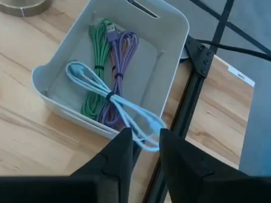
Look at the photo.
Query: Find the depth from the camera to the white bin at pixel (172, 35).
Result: 11.6 in
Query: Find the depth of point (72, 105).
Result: 10.3 in
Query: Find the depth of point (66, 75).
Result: 10.7 in
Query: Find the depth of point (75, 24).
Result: 9.4 in
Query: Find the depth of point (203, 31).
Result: 66.4 in
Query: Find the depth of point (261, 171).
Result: 58.2 in
